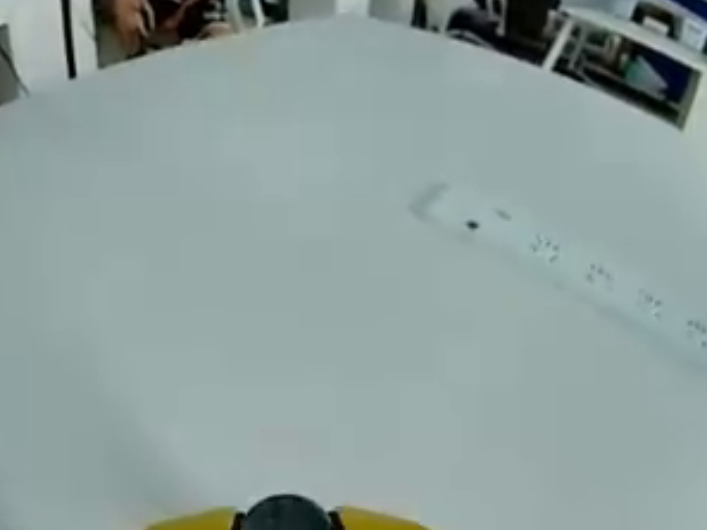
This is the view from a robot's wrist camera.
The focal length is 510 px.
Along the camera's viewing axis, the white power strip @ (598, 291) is 30.5 cm out.
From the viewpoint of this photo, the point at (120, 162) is 35.0 cm away.
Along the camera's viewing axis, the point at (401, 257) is 29.9 cm out.
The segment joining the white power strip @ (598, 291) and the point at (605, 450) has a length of 12.5 cm.
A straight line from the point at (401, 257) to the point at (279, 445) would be 14.4 cm long.
